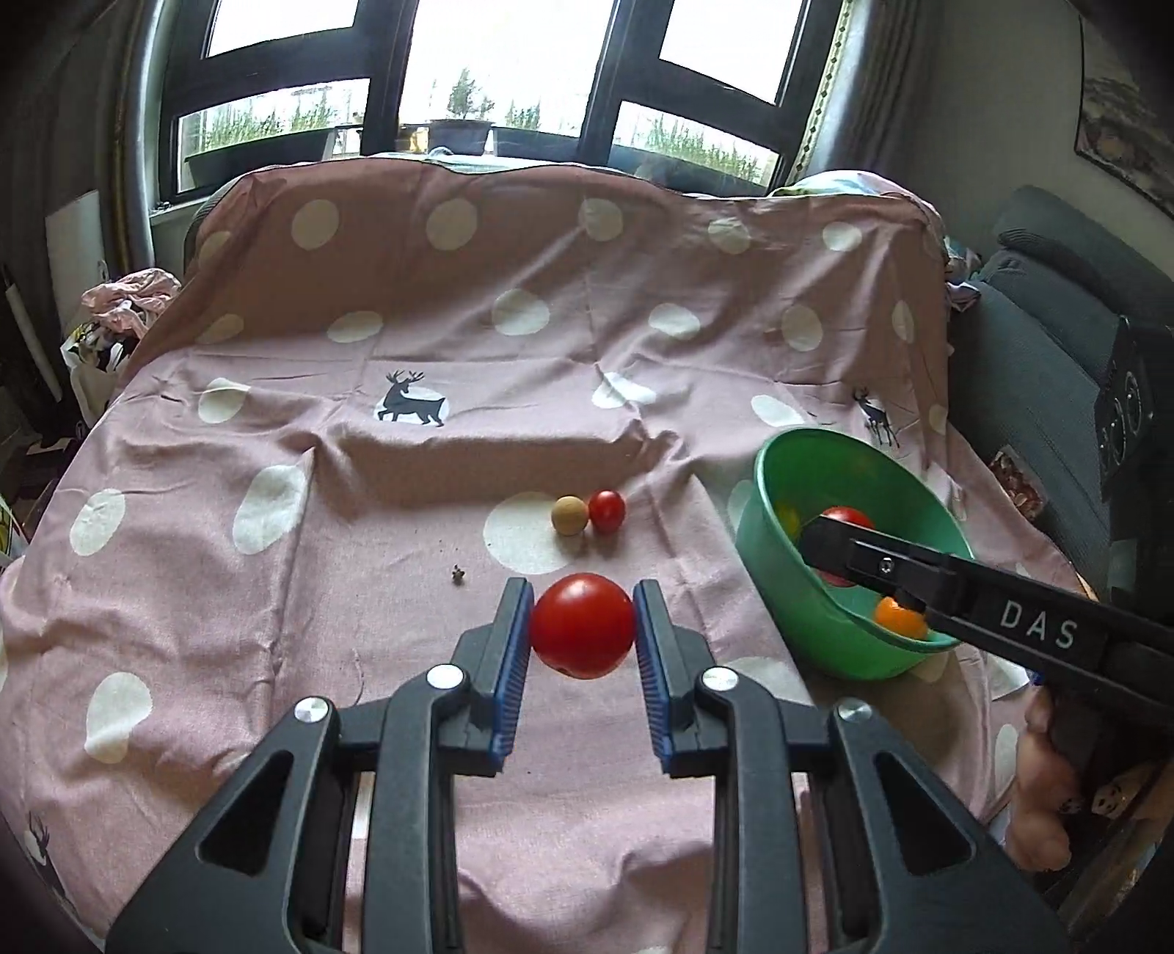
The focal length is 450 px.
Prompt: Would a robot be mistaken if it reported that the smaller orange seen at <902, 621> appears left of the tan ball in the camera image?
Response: yes

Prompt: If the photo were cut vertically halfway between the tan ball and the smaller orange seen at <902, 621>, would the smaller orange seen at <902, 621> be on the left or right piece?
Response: right

